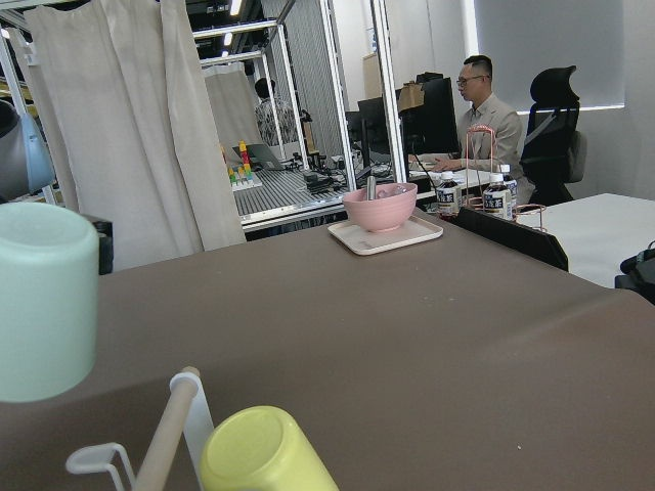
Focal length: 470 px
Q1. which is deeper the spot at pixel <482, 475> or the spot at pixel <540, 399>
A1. the spot at pixel <540, 399>

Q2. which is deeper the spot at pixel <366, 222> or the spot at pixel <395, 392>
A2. the spot at pixel <366, 222>

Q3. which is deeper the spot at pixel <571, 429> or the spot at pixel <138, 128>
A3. the spot at pixel <138, 128>

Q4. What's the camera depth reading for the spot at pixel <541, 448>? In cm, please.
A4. 42.8 cm

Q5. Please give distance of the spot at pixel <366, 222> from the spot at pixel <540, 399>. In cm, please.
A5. 74.7 cm

